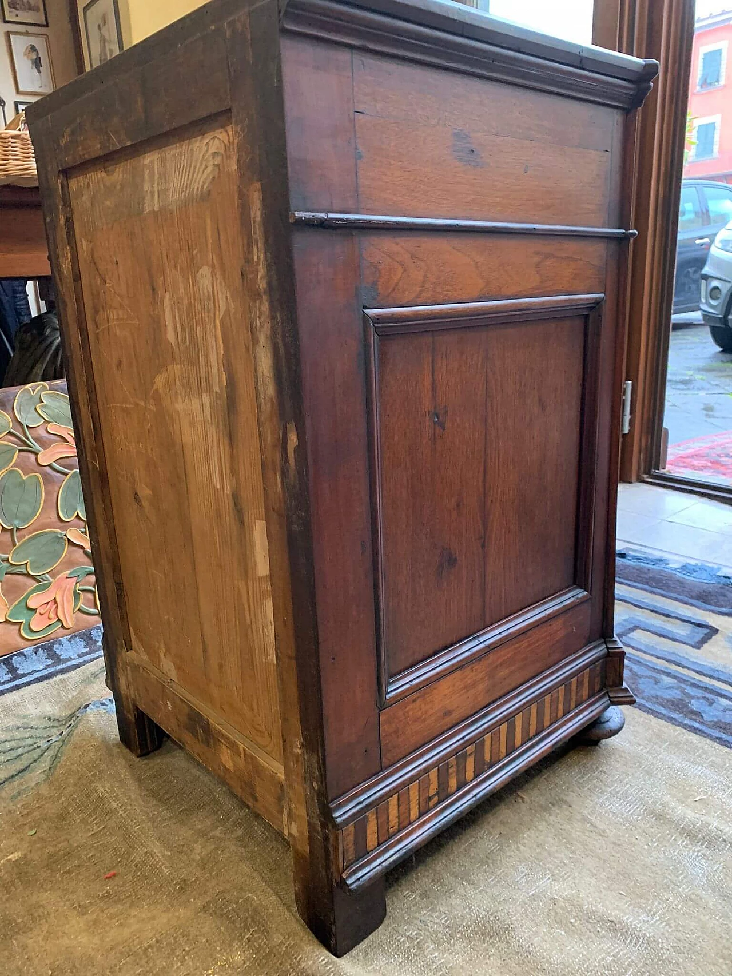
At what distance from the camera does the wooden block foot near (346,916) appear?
105.3cm, roughly.

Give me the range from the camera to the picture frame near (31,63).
Approximately 335.3cm.

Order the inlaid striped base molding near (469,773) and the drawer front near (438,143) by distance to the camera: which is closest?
The closer one is the drawer front.

